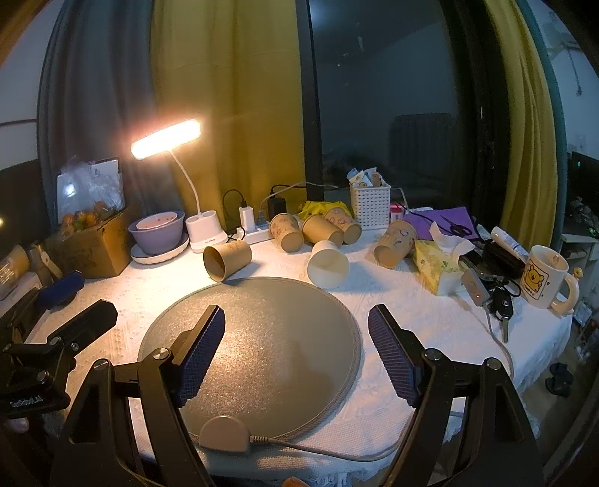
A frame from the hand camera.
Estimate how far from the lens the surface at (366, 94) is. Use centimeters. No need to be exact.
68
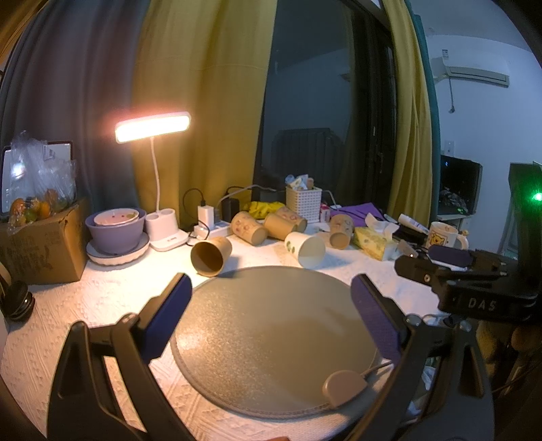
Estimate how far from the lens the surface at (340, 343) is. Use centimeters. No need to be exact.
24
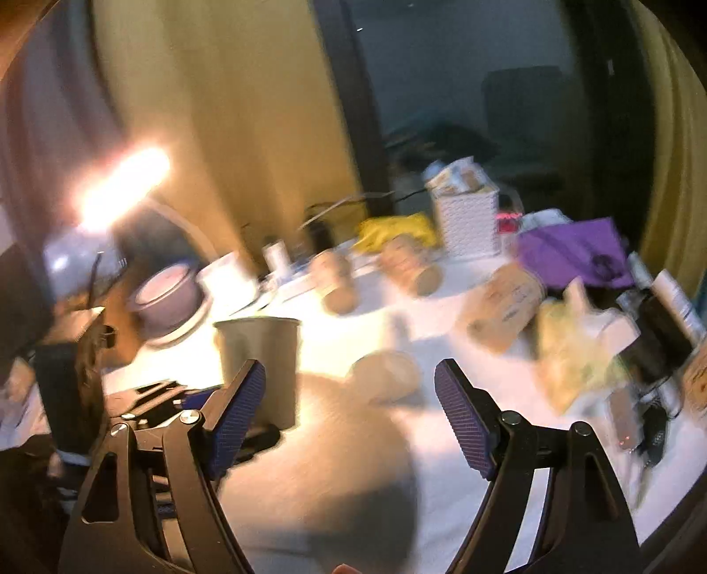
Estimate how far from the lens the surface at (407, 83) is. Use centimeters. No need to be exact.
44
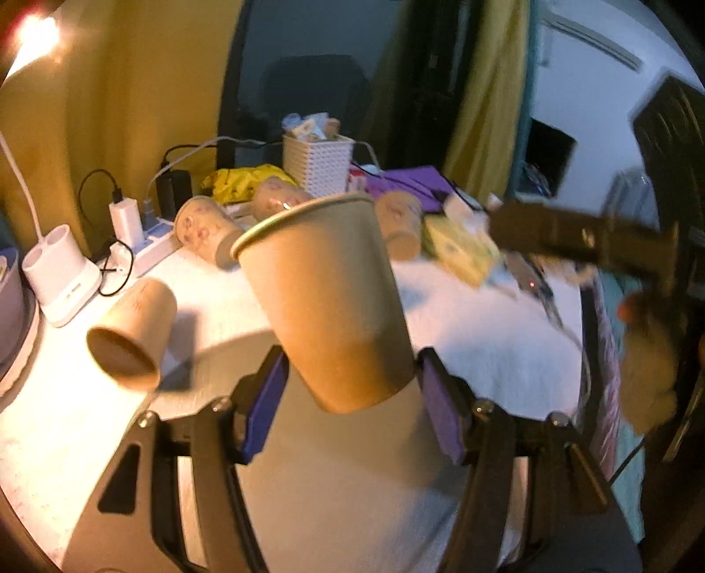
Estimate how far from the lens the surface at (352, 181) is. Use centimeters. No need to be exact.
48
